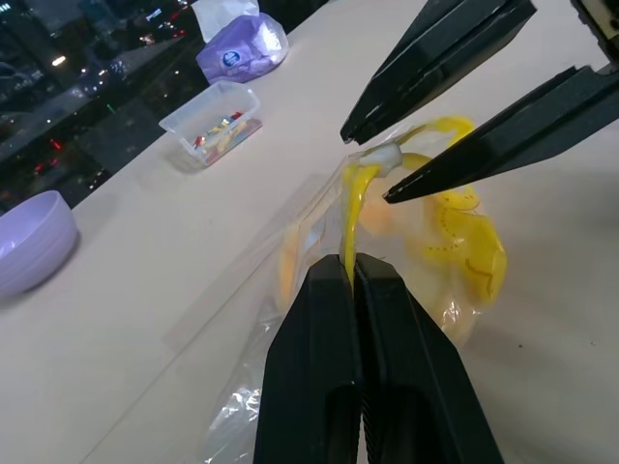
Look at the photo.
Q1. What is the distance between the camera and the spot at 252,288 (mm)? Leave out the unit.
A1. 254

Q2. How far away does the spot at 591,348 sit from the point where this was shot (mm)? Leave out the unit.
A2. 151

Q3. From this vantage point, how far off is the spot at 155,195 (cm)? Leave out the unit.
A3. 43.4

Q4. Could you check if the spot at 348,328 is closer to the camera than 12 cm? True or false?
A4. true

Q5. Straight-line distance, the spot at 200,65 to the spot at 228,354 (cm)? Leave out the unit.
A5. 49.7

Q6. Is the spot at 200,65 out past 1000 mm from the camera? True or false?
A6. false

